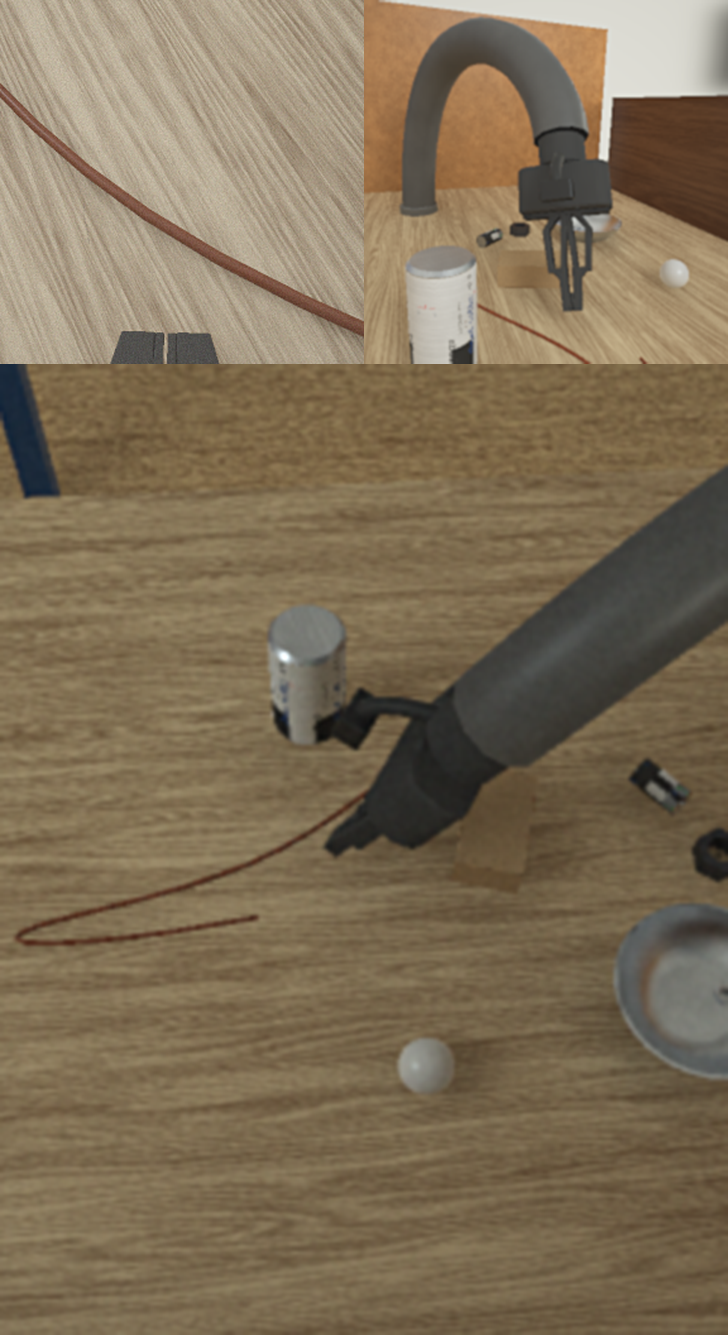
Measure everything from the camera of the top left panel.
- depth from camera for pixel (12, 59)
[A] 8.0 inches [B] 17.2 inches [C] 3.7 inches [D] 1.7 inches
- A
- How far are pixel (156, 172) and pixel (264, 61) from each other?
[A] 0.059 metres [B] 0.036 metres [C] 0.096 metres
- A
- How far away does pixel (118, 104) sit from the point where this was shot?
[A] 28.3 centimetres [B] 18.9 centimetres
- B
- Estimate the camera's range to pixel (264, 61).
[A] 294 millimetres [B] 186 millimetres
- B
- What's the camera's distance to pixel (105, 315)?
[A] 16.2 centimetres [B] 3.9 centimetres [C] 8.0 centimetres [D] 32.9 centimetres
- A
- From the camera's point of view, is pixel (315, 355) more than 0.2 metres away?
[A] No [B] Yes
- A
